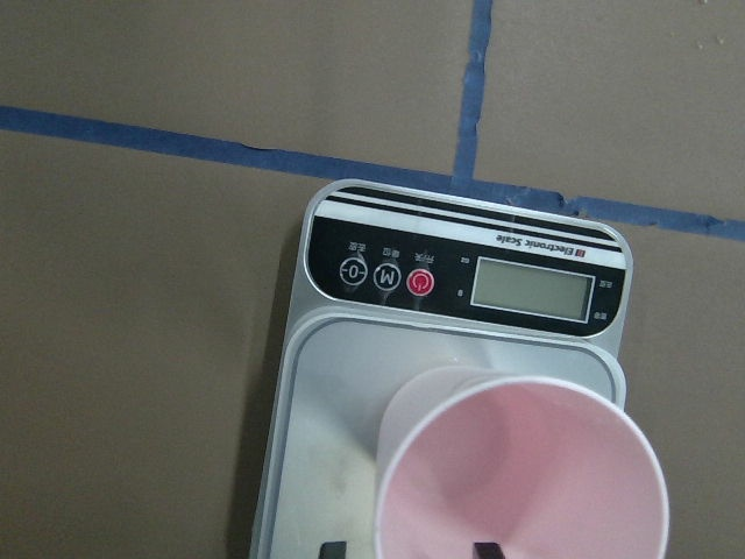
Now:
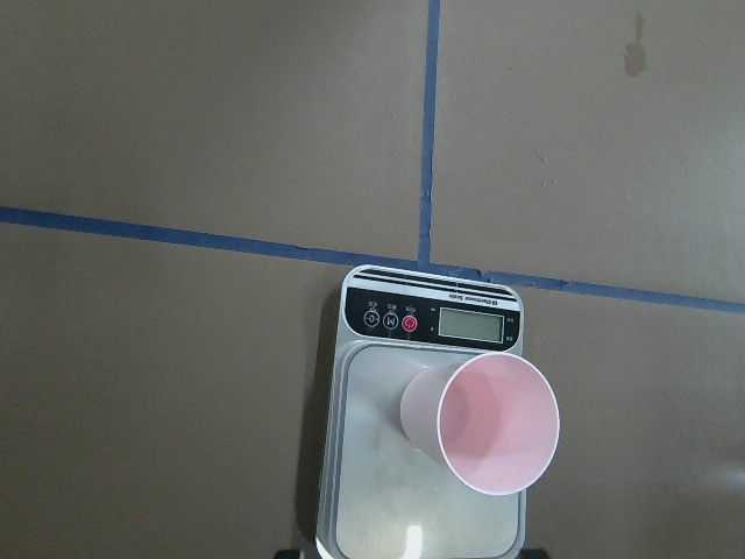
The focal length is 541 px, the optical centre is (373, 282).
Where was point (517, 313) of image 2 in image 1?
[620, 273]
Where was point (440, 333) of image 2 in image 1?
[474, 301]
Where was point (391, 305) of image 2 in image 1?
[390, 250]
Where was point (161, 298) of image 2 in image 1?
[22, 222]
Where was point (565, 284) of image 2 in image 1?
[715, 224]
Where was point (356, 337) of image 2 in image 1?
[323, 301]
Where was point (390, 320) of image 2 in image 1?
[386, 276]
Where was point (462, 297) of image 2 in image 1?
[521, 241]
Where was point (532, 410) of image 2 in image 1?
[616, 490]
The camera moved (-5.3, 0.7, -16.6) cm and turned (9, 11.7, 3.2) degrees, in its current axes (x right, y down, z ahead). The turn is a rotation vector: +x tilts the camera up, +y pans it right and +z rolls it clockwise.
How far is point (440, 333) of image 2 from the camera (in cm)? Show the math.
In image 1: (474, 301)
Lens distortion: small
With the camera's turn undone = (474, 301) rotated by (-9, -11.7, -3.2) degrees = (366, 384)
Parallax in x = 366 - 440 = -74 px
Pixels from centre = 366 - 373 = -7 px
Depth = (focal length * move right - pixels from centre * move ahead) / parallax = (541 * (-5.3) - (-7) * (-16.6)) / (-74) = (-2867.3 - 116.2) / (-74) = -2983.5 / (-74) = 40.3 cm
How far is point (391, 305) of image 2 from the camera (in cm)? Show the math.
In image 1: (390, 250)
Lens distortion: small
With the camera's turn undone = (390, 250) rotated by (-9, -11.7, -3.2) degrees = (279, 338)
Parallax in x = 279 - 391 = -112 px
Pixels from centre = 279 - 373 = -94 px
Depth = (focal length * move right - pixels from centre * move ahead) / parallax = (541 * (-5.3) - (-94) * (-16.6)) / (-112) = (-2867.3 - 1560.4) / (-112) = -4427.7 / (-112) = 39.5 cm
